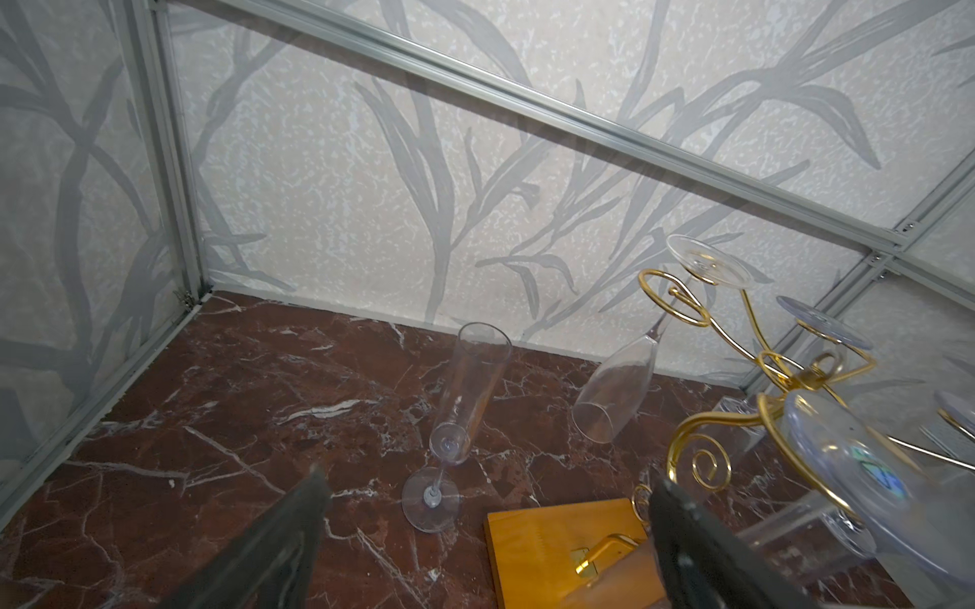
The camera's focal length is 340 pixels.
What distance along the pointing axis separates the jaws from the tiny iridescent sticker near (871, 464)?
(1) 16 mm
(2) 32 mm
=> (2) 32 mm
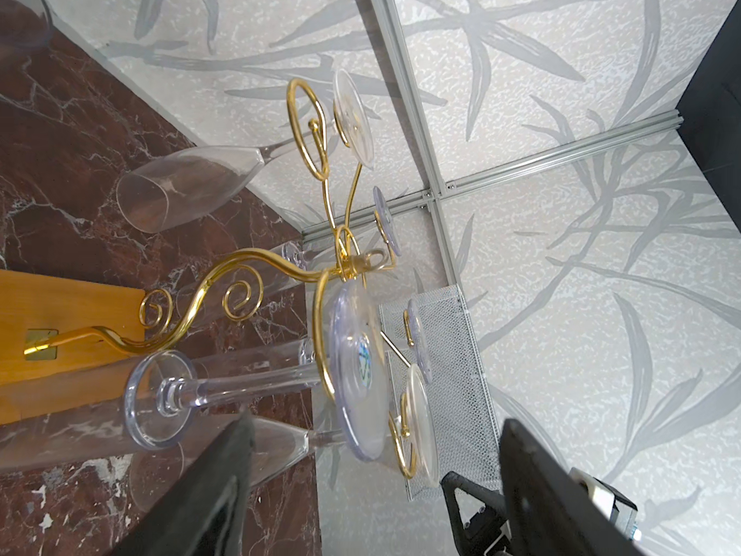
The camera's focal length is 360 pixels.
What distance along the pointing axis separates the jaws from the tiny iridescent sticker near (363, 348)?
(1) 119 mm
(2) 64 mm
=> (2) 64 mm
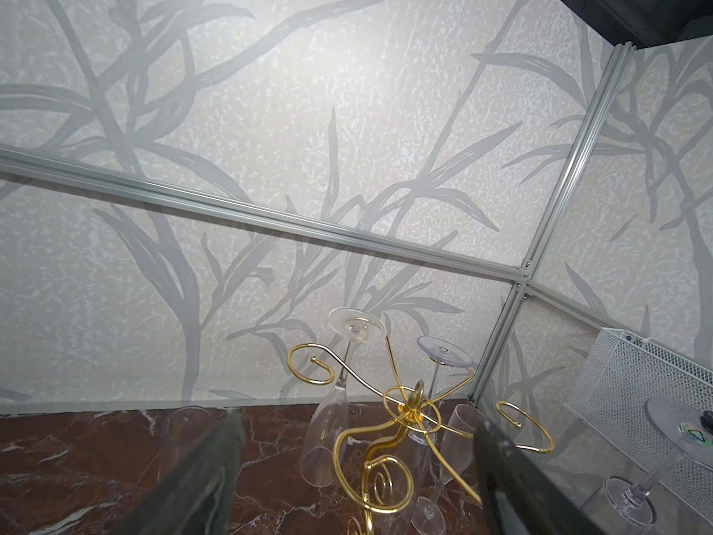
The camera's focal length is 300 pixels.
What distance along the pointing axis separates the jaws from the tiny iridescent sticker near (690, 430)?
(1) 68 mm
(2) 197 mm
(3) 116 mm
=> (3) 116 mm
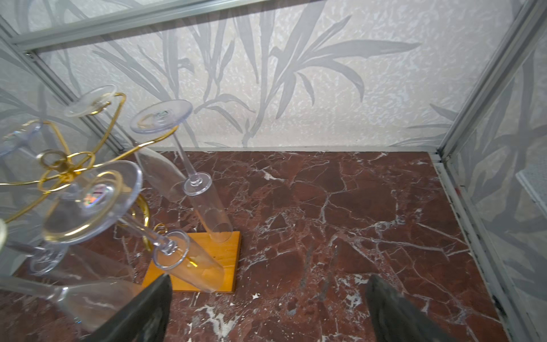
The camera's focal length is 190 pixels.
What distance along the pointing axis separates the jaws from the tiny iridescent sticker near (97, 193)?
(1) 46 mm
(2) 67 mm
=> (2) 67 mm
